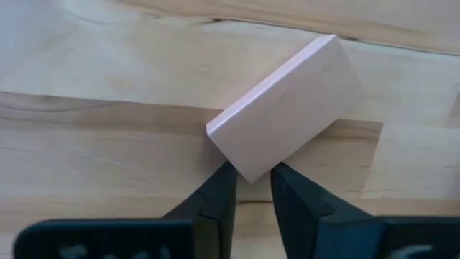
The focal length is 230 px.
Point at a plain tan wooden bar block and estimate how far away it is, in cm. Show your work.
Pixel: (300, 98)
Endpoints: (226, 156), (349, 61)
Span in the image = √((349 - 226)² + (156 - 61)²) = 155 px
Actual span ≈ 6.3 cm
Distance from the camera = focal length · actual span / span in the image = 230 · 6.3 / 155 = 9.3 cm
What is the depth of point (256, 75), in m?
0.10
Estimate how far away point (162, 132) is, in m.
0.10
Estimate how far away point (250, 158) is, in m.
0.10
